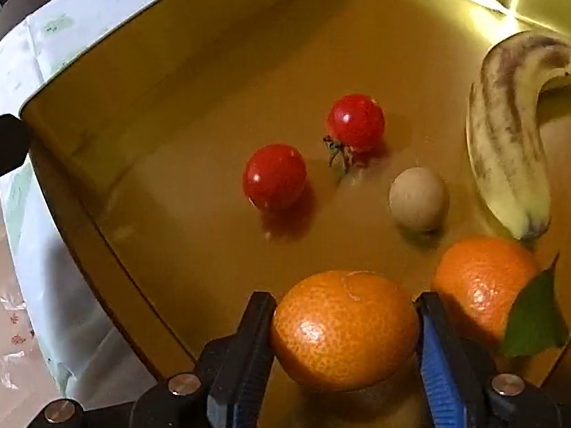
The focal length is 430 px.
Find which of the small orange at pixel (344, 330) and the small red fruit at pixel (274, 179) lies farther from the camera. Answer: the small red fruit
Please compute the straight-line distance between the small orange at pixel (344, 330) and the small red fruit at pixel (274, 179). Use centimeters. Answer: 8.6 cm
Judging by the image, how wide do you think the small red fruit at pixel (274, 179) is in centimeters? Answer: 2.7 cm
